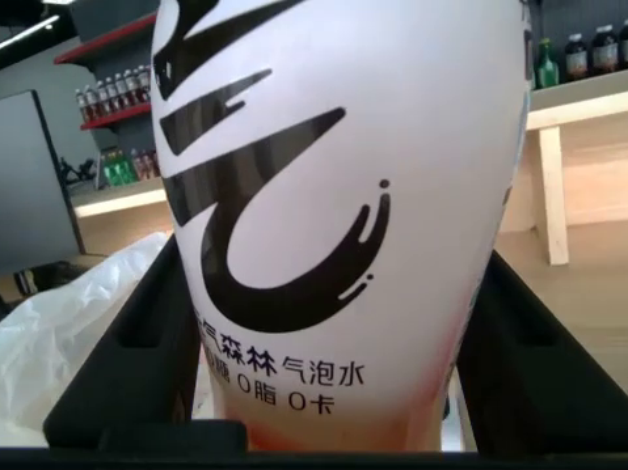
Prompt: Is it the case that point 15,351 lies farther from the camera than point 599,286? (Y/N)
Response: N

Prompt: From the camera, how far is point 586,178?
Response: around 21.9 inches

Prompt: closer one? point 627,275 / point 119,92
Response: point 627,275

